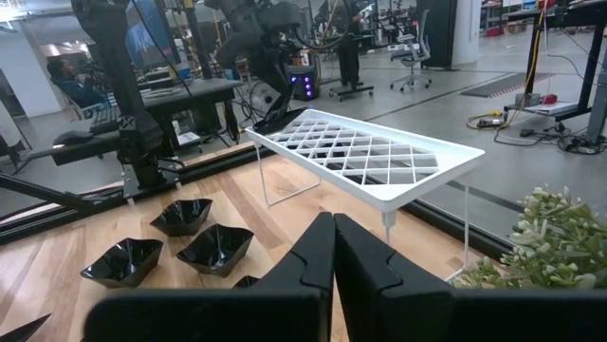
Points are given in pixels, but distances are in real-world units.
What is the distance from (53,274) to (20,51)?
14.414 ft

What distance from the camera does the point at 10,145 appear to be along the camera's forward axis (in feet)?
10.573

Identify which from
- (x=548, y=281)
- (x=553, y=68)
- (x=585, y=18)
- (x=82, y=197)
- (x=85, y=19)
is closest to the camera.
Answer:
(x=548, y=281)

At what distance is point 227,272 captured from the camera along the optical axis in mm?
425

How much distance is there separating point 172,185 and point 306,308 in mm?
740

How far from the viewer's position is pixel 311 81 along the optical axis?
12.825ft

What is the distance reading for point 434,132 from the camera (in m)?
2.639

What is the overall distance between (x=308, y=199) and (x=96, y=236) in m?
0.398

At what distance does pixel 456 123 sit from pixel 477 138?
0.356 m

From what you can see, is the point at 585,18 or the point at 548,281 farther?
the point at 585,18

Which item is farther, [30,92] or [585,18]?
[30,92]

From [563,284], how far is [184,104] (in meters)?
1.260

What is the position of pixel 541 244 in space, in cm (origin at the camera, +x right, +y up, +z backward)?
(11.3, -3.5, -14.5)

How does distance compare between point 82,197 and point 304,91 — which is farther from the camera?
point 304,91

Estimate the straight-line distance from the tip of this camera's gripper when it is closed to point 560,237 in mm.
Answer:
115

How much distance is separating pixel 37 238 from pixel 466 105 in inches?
139.07

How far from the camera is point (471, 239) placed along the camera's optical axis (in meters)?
0.408

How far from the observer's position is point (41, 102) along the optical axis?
371.0 centimetres

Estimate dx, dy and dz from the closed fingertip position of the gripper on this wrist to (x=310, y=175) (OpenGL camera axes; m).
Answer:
(0.004, 0.011, -0.574)

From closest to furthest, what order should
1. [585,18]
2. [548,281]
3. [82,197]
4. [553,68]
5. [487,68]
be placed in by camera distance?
[548,281] → [82,197] → [585,18] → [553,68] → [487,68]

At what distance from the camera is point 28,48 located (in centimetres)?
348.9

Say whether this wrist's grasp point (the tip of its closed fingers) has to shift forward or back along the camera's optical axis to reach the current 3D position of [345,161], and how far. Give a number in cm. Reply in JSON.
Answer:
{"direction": "forward", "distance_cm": 24.7}

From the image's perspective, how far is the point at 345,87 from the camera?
4.140 metres

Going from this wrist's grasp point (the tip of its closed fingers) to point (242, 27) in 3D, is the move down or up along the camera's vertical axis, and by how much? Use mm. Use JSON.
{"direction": "up", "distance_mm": 240}

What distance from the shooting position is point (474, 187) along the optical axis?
1.834m

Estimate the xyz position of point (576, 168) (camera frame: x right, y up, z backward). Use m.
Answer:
(1.674, 0.018, -1.873)

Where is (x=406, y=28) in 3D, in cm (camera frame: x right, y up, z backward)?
(140.9, 197.4, -421.2)
